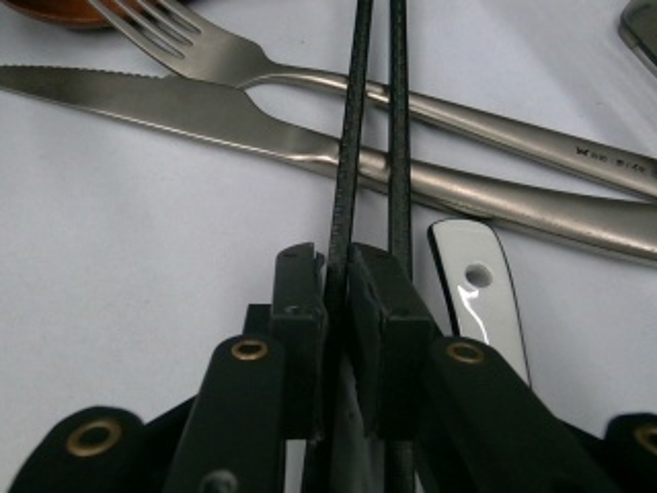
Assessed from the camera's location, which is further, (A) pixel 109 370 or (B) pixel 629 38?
(B) pixel 629 38

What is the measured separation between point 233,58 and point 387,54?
0.050 metres

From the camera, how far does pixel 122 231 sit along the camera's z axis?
0.381 feet

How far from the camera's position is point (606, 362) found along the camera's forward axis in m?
0.112

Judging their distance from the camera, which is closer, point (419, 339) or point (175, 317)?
point (419, 339)

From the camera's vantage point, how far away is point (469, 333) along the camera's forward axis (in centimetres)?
10.0

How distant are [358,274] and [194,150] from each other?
0.225 feet

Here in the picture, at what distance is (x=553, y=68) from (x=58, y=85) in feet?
0.514

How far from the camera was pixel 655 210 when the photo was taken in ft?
0.405

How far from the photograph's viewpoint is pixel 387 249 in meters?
0.111

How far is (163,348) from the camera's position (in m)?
0.105

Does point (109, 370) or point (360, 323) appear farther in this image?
point (109, 370)

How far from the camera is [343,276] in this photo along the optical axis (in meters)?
0.095

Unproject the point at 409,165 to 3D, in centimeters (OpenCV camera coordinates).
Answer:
(2.1, -2.2, 12.1)

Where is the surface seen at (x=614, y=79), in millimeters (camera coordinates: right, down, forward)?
(89, -52, 148)

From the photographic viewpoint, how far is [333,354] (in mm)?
87

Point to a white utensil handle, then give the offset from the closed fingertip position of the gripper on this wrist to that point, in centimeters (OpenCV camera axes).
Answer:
(473, 298), offset (3.4, 0.3, -0.9)

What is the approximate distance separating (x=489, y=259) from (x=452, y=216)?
19mm
